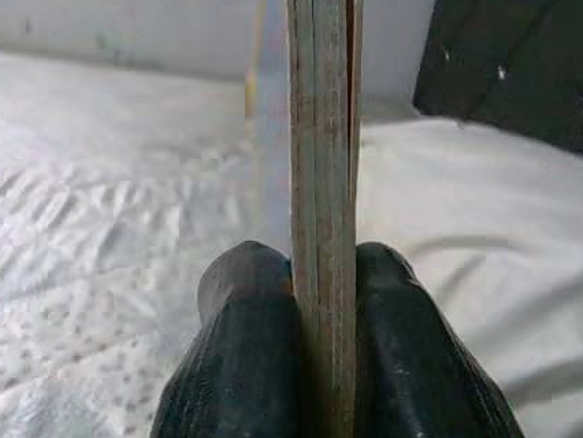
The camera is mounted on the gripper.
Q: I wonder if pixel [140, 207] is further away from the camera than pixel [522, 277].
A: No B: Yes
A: B
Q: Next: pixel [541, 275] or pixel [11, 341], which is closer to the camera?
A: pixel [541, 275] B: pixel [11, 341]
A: A
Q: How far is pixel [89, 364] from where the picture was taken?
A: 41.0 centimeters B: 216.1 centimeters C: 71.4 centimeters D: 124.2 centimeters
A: A
